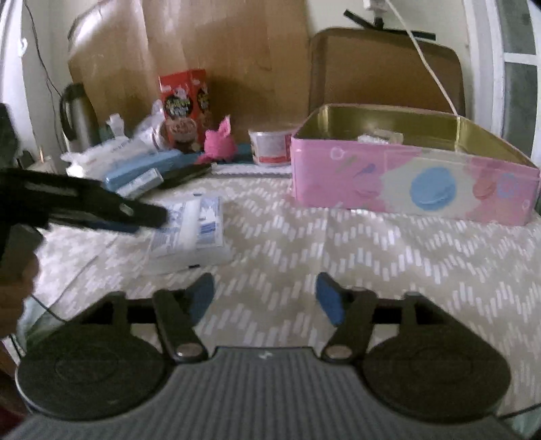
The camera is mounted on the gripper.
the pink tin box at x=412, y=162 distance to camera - 0.196 m.
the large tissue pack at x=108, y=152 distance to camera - 0.390 m.
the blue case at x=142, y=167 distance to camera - 0.359 m.
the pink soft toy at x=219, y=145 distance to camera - 0.394 m.
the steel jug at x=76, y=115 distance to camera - 0.506 m.
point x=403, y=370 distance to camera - 0.045 m.
